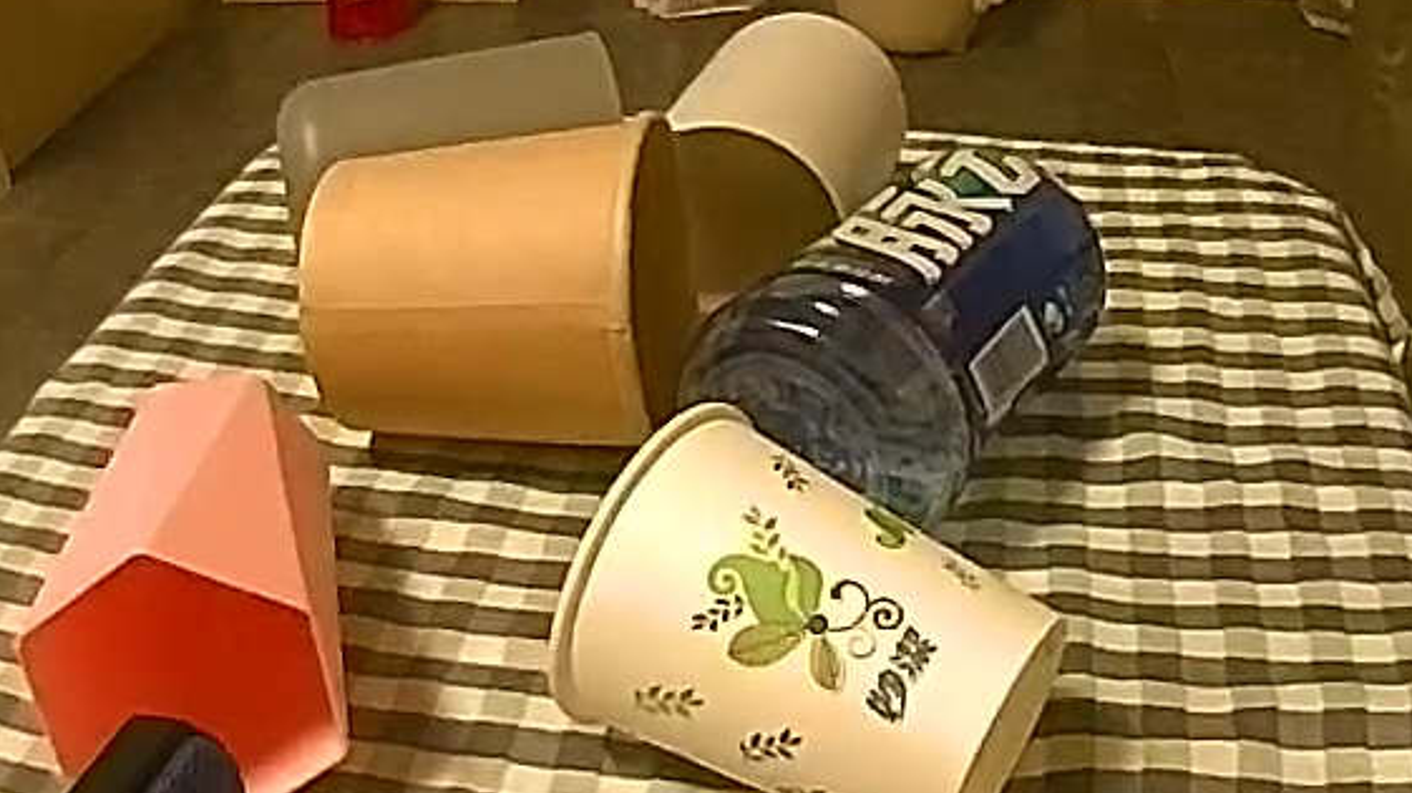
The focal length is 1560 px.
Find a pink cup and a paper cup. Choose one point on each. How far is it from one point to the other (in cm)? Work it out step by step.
Pink cup: pixel (195, 580), depth ≈ 26.2 cm
Paper cup: pixel (768, 625), depth ≈ 27.2 cm
Difference across the image ≈ 10.7 cm
Depth difference = 27.2 - 26.2 = 1.0 cm
Total distance = sqrt(difference across the image^2 + depth difference^2) = sqrt(10.7^2 + 1.0^2) = 10.7 cm
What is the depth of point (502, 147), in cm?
37.9
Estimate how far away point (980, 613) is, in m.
0.277
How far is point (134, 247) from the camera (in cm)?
149.2
